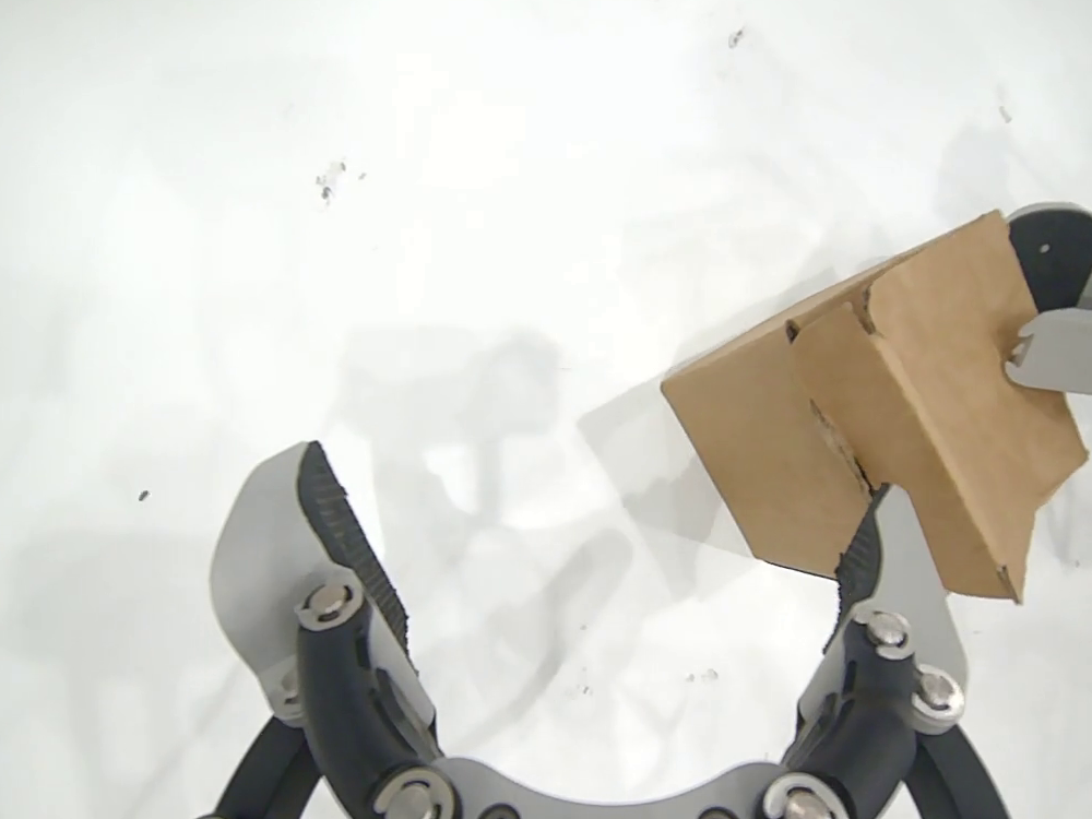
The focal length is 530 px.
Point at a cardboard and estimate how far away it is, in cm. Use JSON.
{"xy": [878, 381], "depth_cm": 12.3}
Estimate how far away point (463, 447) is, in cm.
17.9
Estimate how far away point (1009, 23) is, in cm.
26.2
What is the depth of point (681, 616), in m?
0.201
